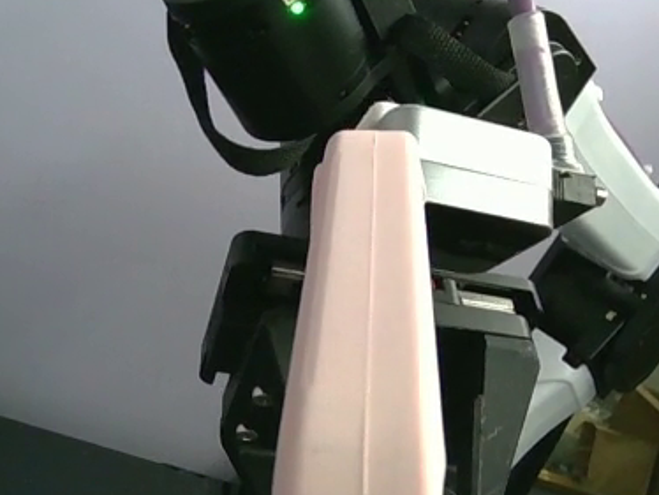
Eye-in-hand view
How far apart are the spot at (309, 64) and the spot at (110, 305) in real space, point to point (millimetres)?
547 mm

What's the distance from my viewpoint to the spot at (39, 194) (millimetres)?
It's 676 mm away.

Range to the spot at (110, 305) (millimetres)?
714 mm, roughly.

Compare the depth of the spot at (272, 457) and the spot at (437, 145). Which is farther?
It's the spot at (272, 457).

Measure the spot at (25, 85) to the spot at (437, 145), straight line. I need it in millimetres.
I'd say 588 mm.

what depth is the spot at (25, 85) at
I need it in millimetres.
The depth is 646 mm.

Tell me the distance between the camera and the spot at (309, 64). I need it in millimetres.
About 225 mm.

